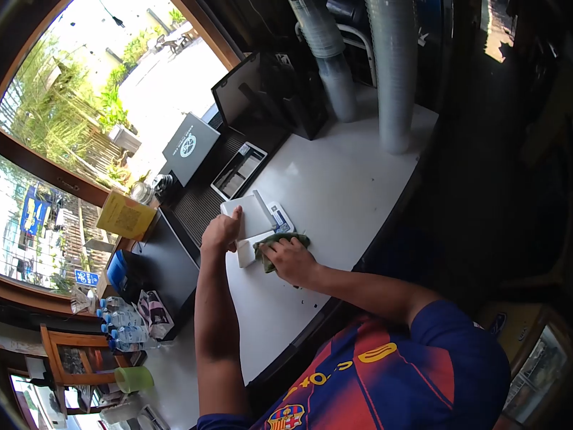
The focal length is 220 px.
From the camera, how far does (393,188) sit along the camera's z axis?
0.554 metres

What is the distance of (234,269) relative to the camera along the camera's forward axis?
2.165 ft

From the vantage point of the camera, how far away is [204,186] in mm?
778

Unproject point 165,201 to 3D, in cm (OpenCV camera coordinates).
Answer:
(-49.5, -5.1, 80.5)

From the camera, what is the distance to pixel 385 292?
37.6cm

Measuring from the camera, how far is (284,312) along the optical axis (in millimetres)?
551

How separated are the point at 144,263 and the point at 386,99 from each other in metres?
0.929

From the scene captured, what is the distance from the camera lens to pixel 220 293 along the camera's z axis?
387 millimetres

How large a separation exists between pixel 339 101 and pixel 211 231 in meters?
0.513

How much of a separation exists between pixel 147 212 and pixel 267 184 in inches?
18.14

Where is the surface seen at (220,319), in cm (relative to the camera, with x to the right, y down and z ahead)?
(-11.7, 18.9, 35.4)

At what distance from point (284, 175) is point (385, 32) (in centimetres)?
50.9

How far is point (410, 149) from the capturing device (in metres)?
0.556

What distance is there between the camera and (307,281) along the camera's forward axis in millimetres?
450

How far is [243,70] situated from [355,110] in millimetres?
387

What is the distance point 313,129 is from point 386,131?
0.246 meters

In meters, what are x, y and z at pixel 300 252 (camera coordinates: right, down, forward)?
(0.031, 0.085, 0.492)

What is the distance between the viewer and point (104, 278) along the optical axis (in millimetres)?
598
